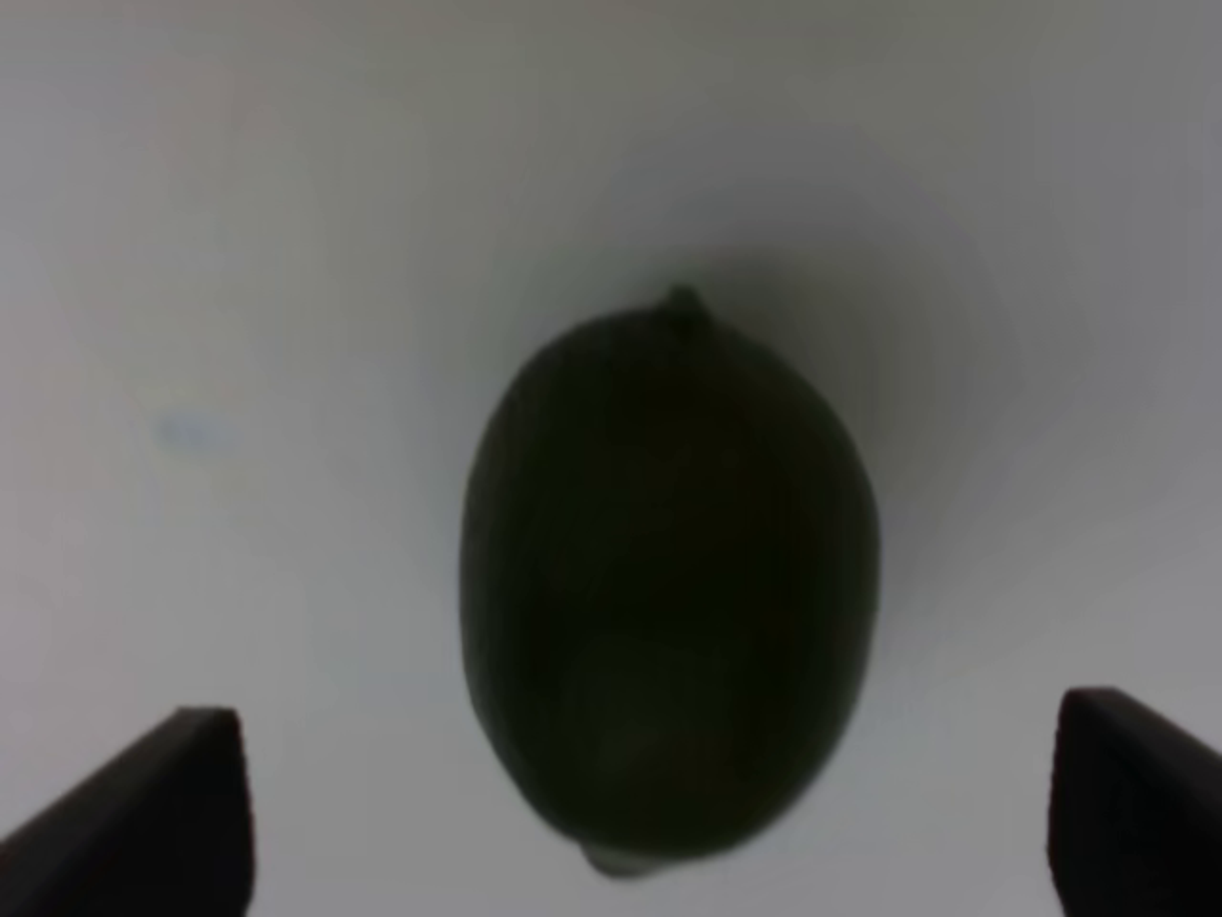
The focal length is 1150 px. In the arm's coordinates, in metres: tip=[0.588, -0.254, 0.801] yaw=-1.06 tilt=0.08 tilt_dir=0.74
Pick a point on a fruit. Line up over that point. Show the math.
Fruit: pixel (669, 595)
Going straight down, the gripper lands at: (647, 647)
Error right in the picture ≈ 0.003 m
Error up in the picture ≈ 0.006 m
Picture right, in the arm's axes = (cos(yaw), sin(yaw)) = (cos(-1.06), sin(-1.06)) = (0.489, -0.872)
Picture up, in the arm's axes = (-sin(yaw), cos(yaw)) = (0.872, 0.489)
Move = error right × picture right + error up × picture up = 0.003 × (0.489, -0.872) + 0.006 × (0.872, 0.489) = (0.007, 0.000) m
New position = tip + move = (0.588, -0.254) + (0.007, 0.000) = (0.595, -0.254) m
Distance to move = √(0.007² + 0.000²) = 0.007 m
Lined up before the move (within 0.02 m)? 0.007 < 0.02, so yes
